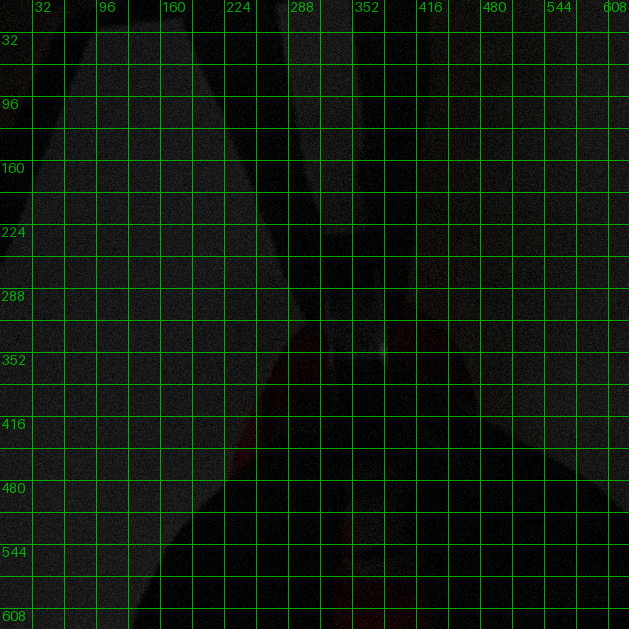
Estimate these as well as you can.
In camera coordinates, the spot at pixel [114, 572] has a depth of 18.0cm.
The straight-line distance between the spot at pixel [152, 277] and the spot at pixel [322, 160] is 6.8cm.
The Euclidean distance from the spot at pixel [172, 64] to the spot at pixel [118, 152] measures 4.0cm.
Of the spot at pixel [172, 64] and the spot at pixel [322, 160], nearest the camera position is the spot at pixel [322, 160].
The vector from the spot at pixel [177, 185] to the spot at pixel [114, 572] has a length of 11.0cm.
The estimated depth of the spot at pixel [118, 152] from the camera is 25.9cm.
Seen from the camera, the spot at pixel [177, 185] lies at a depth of 24.4cm.
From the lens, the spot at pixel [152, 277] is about 22.6cm away.
